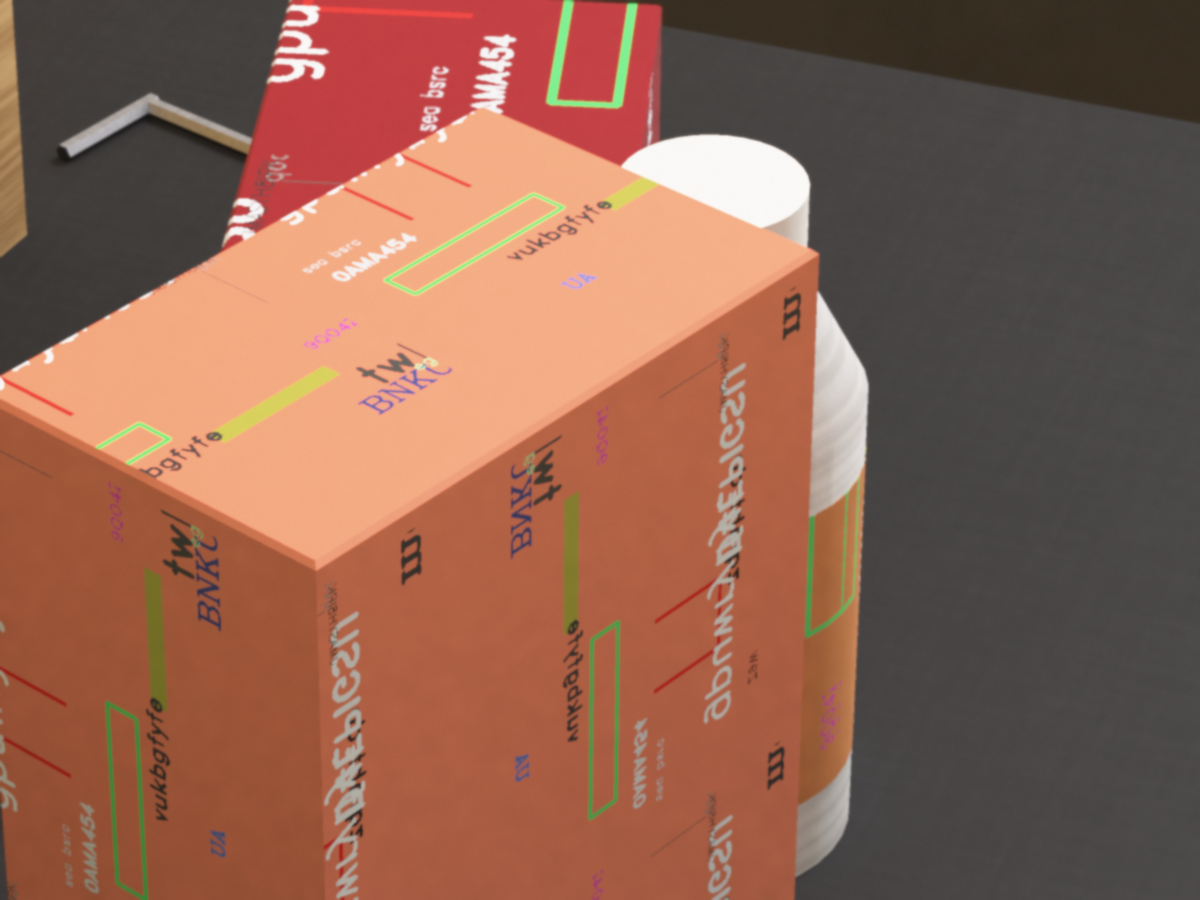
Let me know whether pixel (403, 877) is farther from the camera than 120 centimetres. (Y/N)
N
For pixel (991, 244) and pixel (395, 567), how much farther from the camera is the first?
about 35.3 centimetres
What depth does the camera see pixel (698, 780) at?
about 71.3 centimetres
